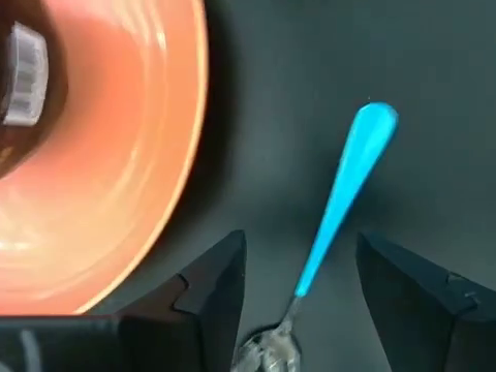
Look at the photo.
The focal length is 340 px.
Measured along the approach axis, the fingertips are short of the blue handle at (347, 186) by 61 millimeters.
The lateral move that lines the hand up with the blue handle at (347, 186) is 27 millimeters right.
